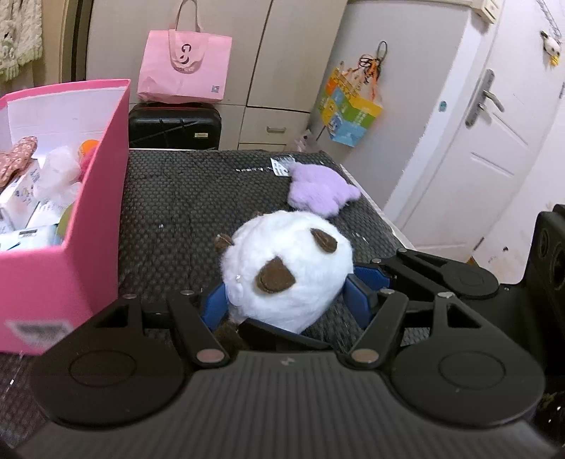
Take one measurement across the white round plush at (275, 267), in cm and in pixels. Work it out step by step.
Physical span ≈ 7.0 cm
Endpoints: (222, 259), (345, 279)
Span in pixels = sqrt((345 - 222)^2 + (279 - 259)^2) = 125 px
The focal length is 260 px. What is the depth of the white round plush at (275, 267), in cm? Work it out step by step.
Distance = focal length * physical span / span in pixels = 260 * 7.0 / 125 = 14.6 cm
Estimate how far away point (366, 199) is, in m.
0.382
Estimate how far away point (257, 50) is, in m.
0.921
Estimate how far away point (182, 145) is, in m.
0.844
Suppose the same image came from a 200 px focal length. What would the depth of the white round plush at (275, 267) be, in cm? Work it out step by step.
Distance = focal length * physical span / span in pixels = 200 * 7.0 / 125 = 11.2 cm
